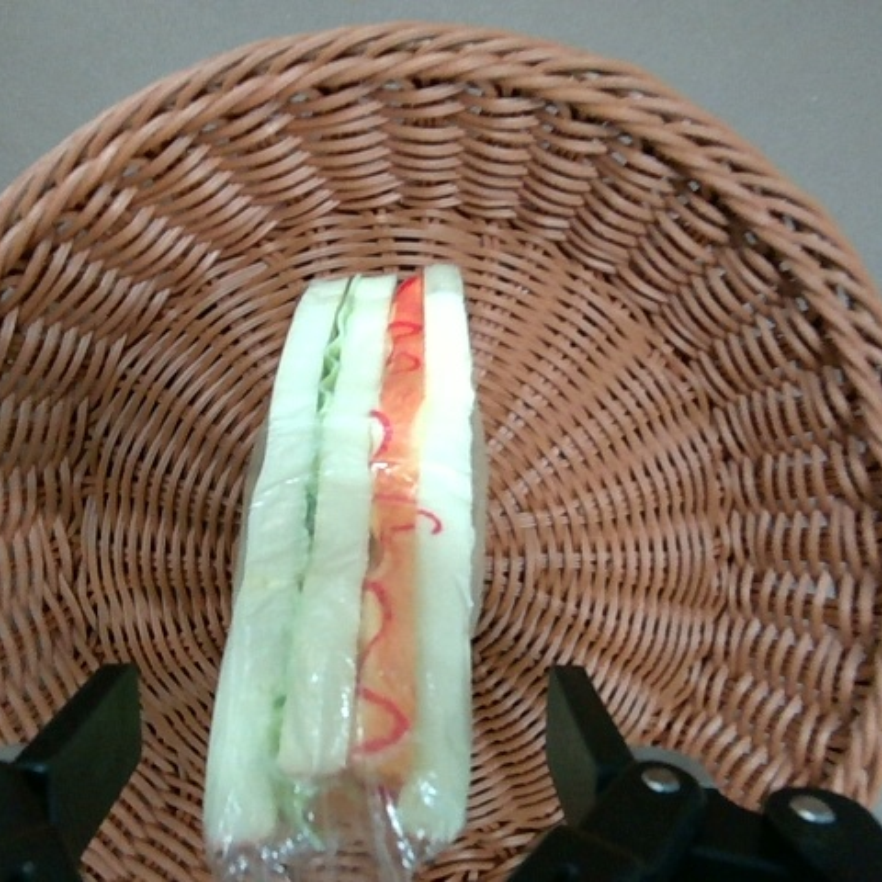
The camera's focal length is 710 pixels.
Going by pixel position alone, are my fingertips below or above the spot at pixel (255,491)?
below
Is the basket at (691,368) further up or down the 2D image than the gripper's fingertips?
up
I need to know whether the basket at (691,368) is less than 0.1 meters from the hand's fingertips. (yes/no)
no
